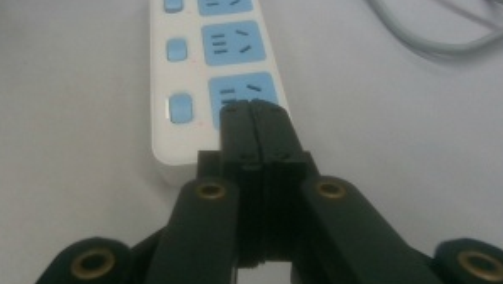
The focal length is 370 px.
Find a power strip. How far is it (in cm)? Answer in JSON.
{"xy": [213, 66], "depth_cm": 20.5}
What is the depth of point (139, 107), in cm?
22.8
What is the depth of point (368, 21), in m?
0.265
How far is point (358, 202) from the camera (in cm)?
6.7
